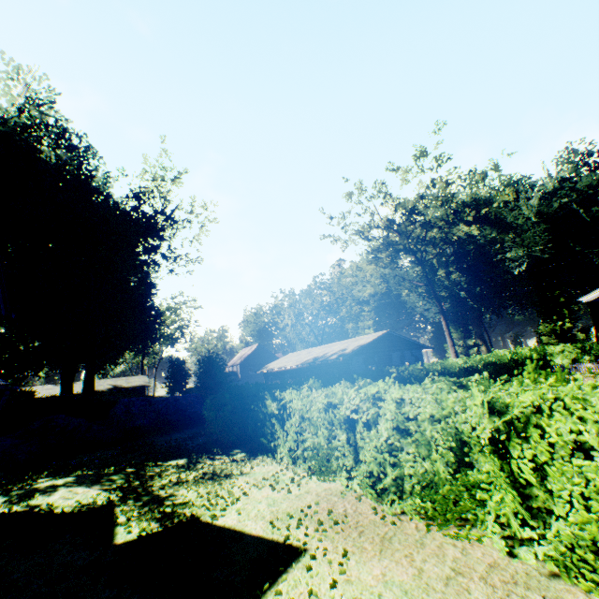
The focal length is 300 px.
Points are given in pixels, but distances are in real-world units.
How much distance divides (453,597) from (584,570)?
1.51m

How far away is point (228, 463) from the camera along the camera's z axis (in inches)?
422

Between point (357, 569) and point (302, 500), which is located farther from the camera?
point (302, 500)

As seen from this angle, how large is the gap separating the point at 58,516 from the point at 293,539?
247 inches

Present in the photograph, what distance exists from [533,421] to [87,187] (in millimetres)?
36720

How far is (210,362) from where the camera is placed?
22.9 meters

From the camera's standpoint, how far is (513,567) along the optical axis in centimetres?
403

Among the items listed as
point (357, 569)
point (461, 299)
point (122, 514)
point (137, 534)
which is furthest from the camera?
point (461, 299)

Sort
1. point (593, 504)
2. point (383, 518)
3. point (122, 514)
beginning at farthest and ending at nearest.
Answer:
point (122, 514) → point (383, 518) → point (593, 504)

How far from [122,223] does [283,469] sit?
27377mm

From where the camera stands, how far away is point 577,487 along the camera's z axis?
372 cm

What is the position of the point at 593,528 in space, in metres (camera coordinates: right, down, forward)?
(3.37, 2.62, 3.43)

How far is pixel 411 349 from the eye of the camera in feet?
105

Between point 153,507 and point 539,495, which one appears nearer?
point 539,495

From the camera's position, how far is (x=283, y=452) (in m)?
9.99

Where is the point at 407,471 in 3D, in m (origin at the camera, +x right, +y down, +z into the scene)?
(2.08, 3.30, 5.76)

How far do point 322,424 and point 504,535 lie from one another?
4.65 meters

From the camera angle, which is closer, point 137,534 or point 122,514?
point 137,534

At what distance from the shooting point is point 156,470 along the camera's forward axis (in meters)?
10.5

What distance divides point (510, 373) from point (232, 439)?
83.4 ft

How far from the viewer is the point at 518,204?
5128 cm

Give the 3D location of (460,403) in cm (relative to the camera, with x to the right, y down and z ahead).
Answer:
(276, 178, 511)

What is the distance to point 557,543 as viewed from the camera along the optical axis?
12.0 ft
